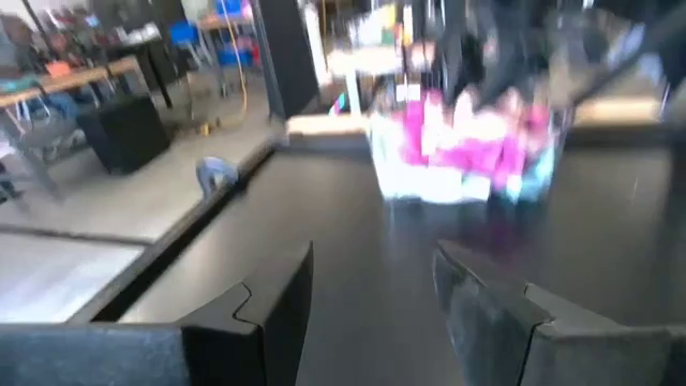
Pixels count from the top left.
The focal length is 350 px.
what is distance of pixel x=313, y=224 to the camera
0.49 meters.

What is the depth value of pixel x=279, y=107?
3.50 meters.

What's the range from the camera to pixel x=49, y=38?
3.29 meters.

